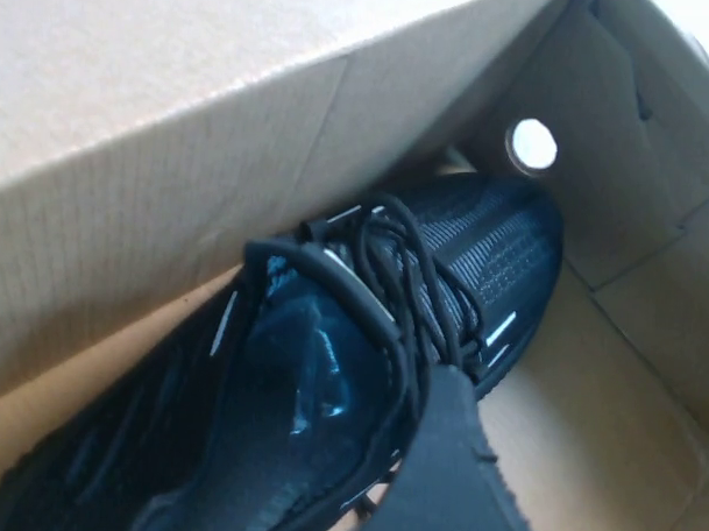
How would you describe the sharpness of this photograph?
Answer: The image is somewhat soft and slightly blurry, with limited fine detail.
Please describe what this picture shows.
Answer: The picture shows a black lace-up shoe lying inside an open brown cardboard box, with a bright white round spot near the far end and a dark gripper finger at the bottom edge.
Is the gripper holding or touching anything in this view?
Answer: A dark gripper finger overlaps the black shoe in view, but it is not clear whether it is touching or holding it.
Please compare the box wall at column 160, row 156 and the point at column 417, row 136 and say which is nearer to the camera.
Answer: That would be the box wall at column 160, row 156.
